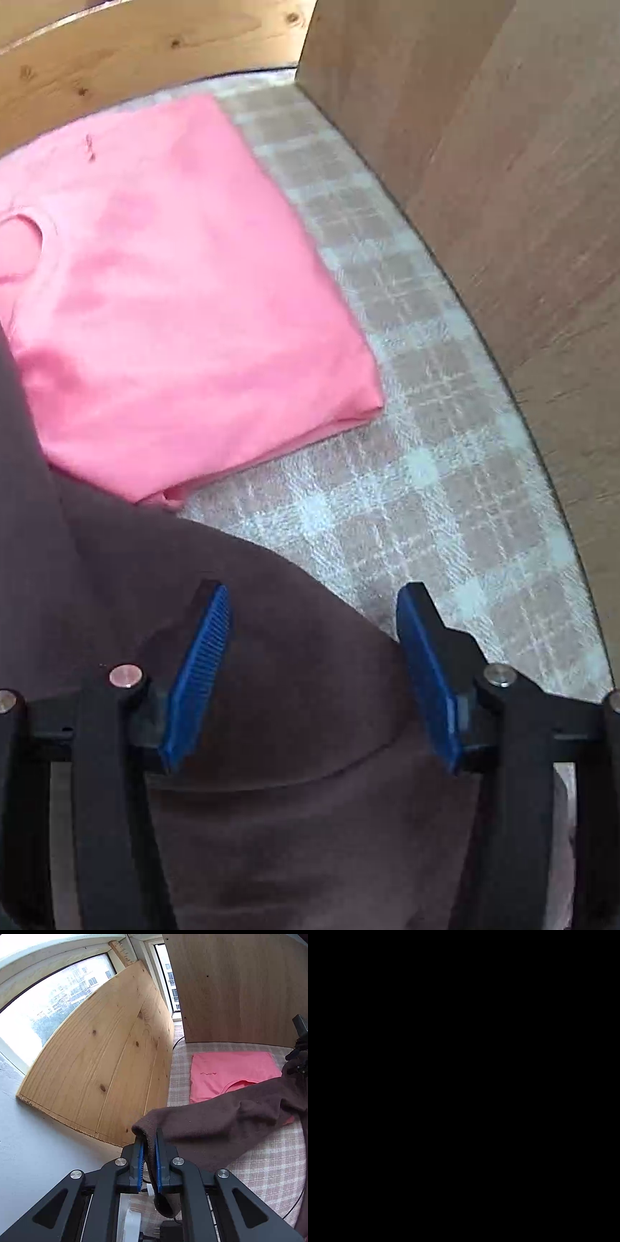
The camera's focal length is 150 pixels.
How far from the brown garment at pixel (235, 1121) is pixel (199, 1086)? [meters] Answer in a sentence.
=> Pixel (199, 1086) and the brown garment at pixel (235, 1121) are 0.176 meters apart.
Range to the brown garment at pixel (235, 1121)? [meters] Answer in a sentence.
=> The camera is separated from the brown garment at pixel (235, 1121) by 0.165 meters.
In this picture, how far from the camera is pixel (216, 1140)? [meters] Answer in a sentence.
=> Measured from the camera, pixel (216, 1140) is 0.160 meters away.
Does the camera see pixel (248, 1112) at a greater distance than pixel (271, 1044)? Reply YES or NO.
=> NO
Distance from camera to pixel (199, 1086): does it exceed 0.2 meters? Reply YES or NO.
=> YES
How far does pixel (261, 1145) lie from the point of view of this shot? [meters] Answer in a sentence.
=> Pixel (261, 1145) is at a depth of 0.233 meters.
